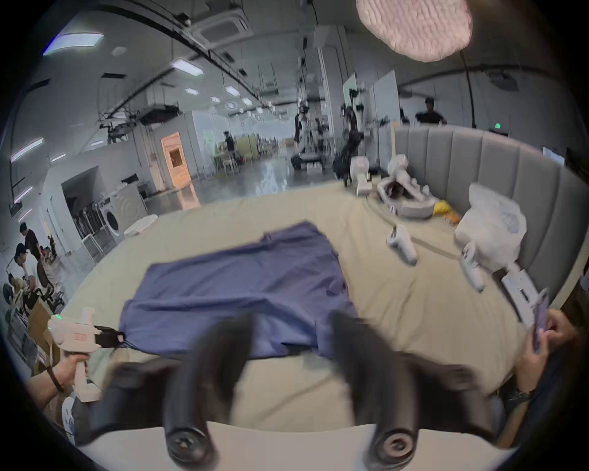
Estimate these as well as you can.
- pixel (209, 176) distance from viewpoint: 589.9 centimeters.
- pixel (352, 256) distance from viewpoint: 43.7 centimeters.
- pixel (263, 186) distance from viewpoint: 322.8 centimeters.
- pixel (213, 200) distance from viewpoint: 310.3 centimeters.
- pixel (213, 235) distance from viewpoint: 65.2 centimeters.
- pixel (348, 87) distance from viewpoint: 287.5 centimeters.
